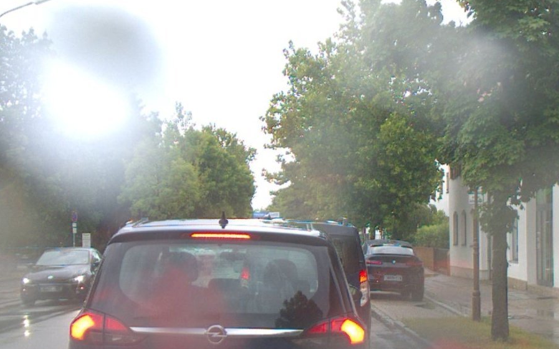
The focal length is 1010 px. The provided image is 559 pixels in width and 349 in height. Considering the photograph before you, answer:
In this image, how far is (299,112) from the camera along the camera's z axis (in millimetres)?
43558

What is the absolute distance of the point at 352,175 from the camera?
3975cm

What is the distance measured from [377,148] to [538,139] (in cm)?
2530

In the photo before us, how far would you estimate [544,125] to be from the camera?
545 inches

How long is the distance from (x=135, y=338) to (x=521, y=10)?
921cm

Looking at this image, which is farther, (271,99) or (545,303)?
(271,99)

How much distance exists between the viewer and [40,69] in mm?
43445

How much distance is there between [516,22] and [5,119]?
3081cm

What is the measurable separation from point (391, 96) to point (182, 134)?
949 inches

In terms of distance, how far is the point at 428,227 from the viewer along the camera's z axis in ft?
200

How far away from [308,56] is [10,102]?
1320 cm

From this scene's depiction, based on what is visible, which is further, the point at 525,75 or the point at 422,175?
the point at 422,175

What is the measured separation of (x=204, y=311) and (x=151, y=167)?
5545cm

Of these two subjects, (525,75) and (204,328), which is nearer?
(204,328)

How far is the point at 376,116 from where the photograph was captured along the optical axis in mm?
43615

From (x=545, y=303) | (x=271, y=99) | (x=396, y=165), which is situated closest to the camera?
(x=545, y=303)

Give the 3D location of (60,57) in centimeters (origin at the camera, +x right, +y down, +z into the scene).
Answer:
(-951, -481, 4440)

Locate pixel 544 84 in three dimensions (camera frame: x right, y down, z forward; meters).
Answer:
(4.08, -1.31, 15.48)

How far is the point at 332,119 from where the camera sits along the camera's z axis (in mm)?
41345

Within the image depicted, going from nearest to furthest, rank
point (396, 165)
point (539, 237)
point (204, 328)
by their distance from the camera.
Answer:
point (204, 328)
point (539, 237)
point (396, 165)

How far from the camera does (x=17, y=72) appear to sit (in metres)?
42.8

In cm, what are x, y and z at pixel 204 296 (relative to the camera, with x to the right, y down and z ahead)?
(-40, 61, 527)

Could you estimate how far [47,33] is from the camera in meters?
44.9
